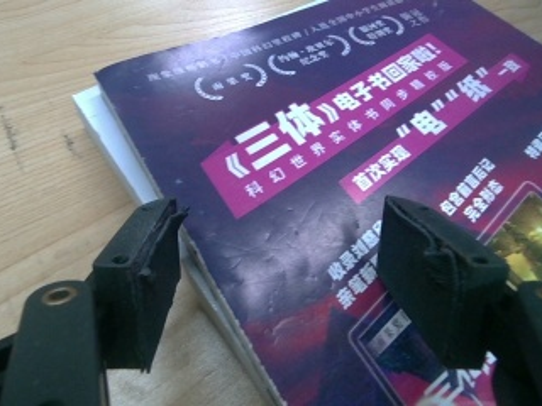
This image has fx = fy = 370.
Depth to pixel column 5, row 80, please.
About 166 mm
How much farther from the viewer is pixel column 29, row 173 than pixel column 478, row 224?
About 32 mm
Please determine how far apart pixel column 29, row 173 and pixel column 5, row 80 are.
About 61 mm
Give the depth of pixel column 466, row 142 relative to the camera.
About 129 mm
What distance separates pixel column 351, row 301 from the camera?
About 88 mm
